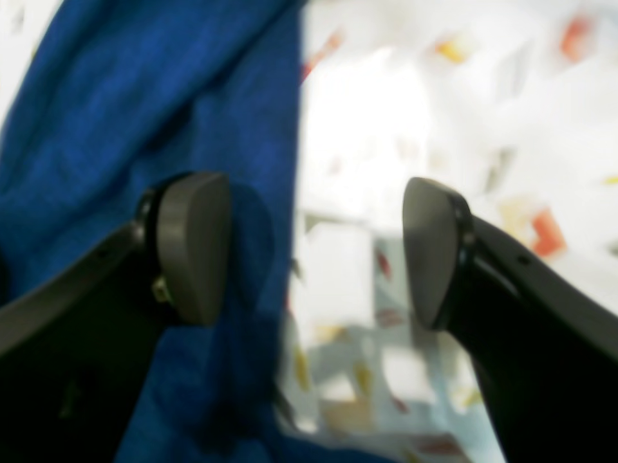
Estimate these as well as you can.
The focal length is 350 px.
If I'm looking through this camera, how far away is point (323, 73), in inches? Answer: About 4.7 in
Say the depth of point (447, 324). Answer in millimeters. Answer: About 83 mm
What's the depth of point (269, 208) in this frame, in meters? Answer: About 0.128 m
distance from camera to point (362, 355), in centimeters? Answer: About 12.4 cm
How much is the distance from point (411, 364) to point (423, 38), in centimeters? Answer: About 10.7 cm
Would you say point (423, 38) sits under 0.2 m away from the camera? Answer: Yes
